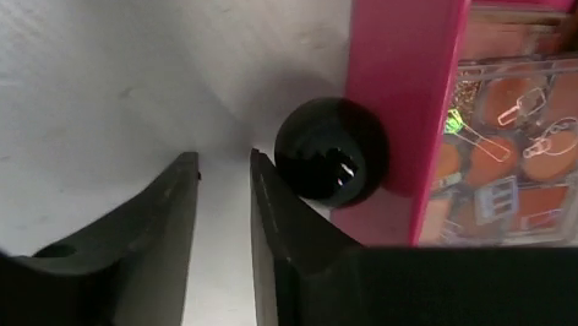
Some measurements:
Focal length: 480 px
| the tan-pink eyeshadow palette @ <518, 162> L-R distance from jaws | Right by 9.0 centimetres |
